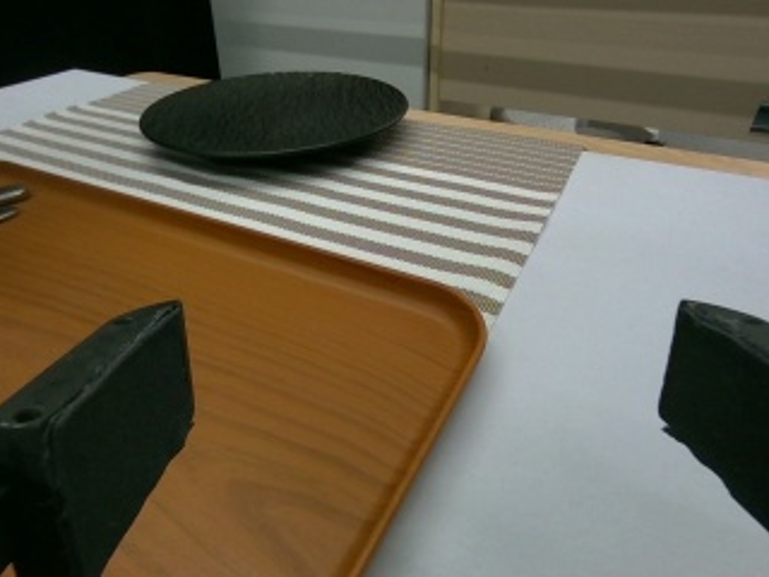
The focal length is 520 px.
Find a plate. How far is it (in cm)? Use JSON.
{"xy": [272, 114], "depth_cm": 44.3}
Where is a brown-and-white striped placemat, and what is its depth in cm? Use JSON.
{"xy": [426, 205], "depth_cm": 32.0}
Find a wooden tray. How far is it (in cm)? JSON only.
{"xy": [335, 342], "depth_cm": 21.8}
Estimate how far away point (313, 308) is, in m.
0.236
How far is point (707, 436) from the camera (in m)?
0.084
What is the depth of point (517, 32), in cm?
130.8
